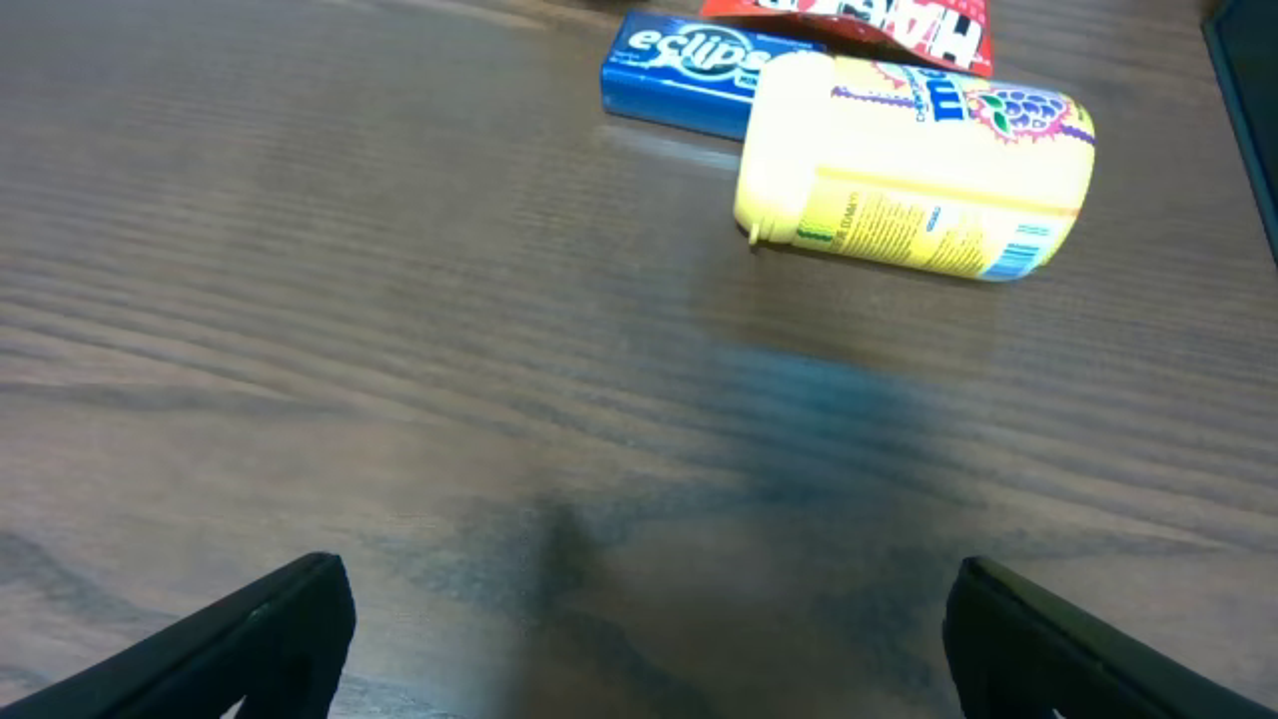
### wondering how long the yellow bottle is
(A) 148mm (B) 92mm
(B) 92mm

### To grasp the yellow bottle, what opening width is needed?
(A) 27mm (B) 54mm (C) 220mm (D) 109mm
(B) 54mm

